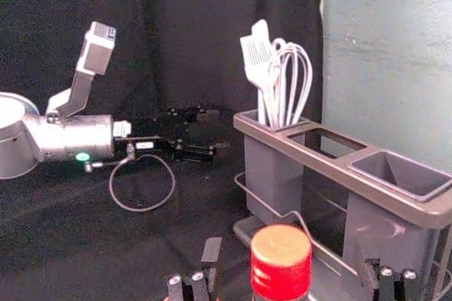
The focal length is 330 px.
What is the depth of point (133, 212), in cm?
47.1
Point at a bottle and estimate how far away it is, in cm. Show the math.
Pixel: (280, 246)
Edges: (251, 272), (310, 272)
Size in the image = 310 - 251 = 59 px
True size ~ 2.8 cm
Depth = focal length * true size / size in the image = 330 * 2.8 / 59 = 15.7 cm
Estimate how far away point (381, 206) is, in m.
0.225
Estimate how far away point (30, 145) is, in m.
0.386
